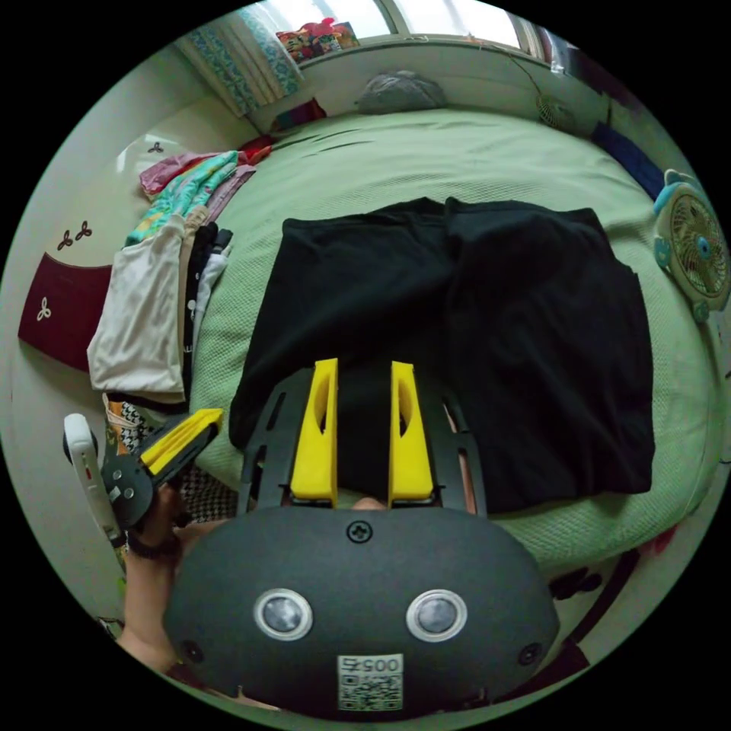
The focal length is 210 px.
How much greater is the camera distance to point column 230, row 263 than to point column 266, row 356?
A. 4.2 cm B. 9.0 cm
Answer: B
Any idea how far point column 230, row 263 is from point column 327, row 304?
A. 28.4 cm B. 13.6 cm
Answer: A
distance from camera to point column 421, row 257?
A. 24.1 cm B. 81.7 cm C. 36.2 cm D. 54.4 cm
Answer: A
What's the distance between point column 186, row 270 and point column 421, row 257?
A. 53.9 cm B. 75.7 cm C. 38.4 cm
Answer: C
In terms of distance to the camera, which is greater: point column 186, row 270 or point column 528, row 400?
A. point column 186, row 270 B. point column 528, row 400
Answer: A
